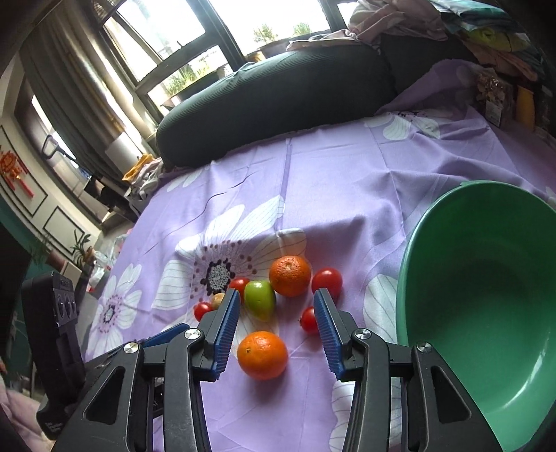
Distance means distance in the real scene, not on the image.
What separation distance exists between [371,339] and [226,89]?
62.4 centimetres

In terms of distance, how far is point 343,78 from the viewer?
380mm

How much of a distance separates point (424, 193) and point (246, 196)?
274 millimetres

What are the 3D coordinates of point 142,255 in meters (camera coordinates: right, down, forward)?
(-0.297, 0.036, 0.407)

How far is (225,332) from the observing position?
8.8 cm

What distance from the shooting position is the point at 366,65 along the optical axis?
347 millimetres

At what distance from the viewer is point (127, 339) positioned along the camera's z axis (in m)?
0.273

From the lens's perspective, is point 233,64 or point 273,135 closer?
point 273,135

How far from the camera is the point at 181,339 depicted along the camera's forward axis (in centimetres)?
7.4

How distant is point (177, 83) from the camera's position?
3.245 feet

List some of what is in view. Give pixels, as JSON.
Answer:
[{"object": "green bowl", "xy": [487, 313]}]

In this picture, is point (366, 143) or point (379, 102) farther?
point (379, 102)

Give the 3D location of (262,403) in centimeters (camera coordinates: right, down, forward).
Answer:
(-1.4, 15.2, 15.5)

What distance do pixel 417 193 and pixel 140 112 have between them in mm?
1481

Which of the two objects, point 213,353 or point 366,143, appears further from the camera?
point 366,143

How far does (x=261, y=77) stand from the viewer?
429 millimetres

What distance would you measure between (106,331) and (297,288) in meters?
0.412

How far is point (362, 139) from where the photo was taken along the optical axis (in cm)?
34.2
